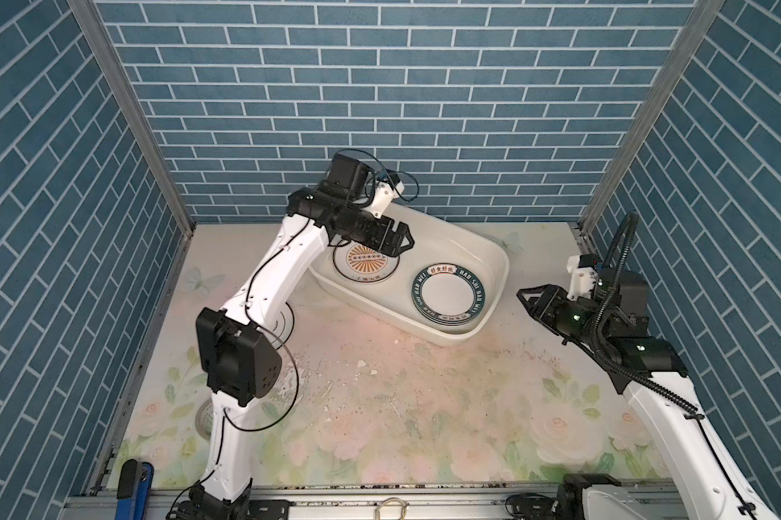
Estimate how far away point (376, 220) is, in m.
0.77
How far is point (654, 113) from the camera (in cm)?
98.6
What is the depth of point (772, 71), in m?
0.69
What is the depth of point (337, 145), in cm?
106.7
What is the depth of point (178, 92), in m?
0.96
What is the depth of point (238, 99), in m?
0.97
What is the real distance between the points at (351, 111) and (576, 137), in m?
0.56
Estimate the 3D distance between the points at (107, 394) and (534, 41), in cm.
117.6
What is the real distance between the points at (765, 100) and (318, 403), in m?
0.99
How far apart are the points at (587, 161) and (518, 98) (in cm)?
29.2
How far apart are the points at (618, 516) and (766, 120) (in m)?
0.69
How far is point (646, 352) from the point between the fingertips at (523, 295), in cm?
26.5
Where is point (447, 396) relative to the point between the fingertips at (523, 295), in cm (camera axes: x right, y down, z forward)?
-12.2, 22.8, 11.7
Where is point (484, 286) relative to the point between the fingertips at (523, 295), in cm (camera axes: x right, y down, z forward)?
0.6, 0.0, 28.9
